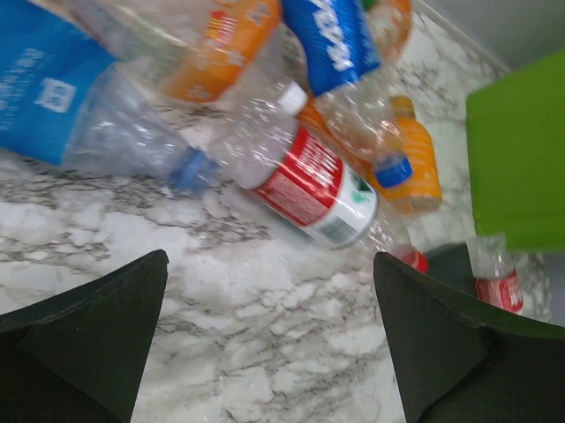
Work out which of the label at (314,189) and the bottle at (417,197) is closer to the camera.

It looks like the label is nearer.

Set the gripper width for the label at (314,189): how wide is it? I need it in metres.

Close to 0.058 metres.

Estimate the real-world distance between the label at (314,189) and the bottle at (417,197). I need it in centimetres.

approx 11.9 centimetres

